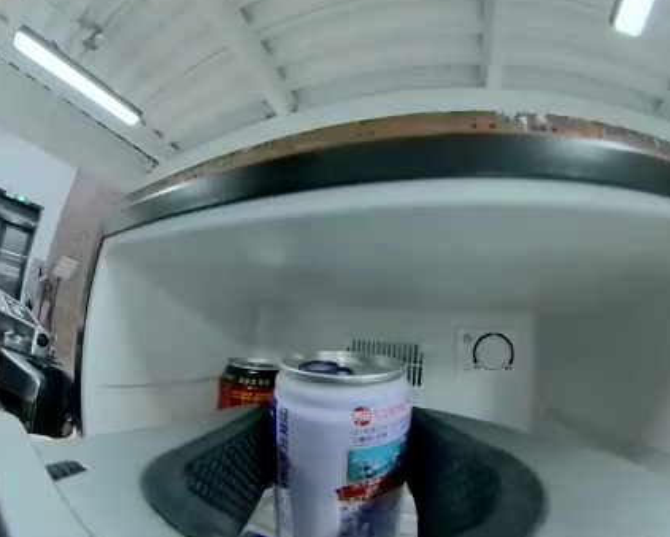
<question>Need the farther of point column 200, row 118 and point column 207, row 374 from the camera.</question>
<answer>point column 200, row 118</answer>
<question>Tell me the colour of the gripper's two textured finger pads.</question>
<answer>The finger pads are dark grey.</answer>
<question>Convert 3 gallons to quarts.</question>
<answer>12 quarts</answer>
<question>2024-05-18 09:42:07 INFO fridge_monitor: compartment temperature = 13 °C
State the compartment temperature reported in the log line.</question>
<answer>The compartment temperature is 13 °C.</answer>
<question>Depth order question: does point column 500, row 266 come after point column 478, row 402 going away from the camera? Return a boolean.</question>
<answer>false</answer>
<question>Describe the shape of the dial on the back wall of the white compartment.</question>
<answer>The dial is round.</answer>
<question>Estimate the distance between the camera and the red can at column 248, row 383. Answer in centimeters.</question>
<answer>19 cm</answer>
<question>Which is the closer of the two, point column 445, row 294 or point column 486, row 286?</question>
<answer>point column 486, row 286</answer>
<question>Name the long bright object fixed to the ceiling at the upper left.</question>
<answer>A tube light</answer>
